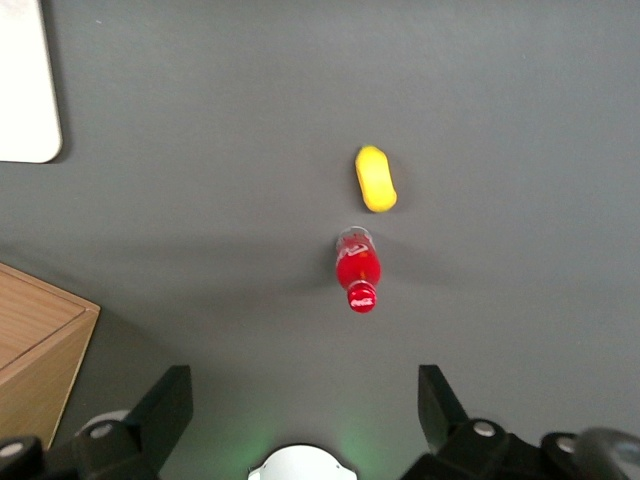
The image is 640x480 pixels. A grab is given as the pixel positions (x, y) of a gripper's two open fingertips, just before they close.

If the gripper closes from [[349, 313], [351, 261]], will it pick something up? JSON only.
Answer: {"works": true}

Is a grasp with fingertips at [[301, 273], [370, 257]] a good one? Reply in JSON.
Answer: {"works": false, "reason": "misses"}

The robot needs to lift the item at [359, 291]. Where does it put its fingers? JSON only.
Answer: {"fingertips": [[336, 292], [383, 283]]}

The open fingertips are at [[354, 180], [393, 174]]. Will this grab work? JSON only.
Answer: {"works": true}

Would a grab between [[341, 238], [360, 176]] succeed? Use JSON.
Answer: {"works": false, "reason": "finger_hits_object"}

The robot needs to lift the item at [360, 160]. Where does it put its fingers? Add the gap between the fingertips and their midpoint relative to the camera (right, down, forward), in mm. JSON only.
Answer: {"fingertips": [[352, 184], [395, 171]], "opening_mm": 59, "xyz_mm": [64, -82, 508]}

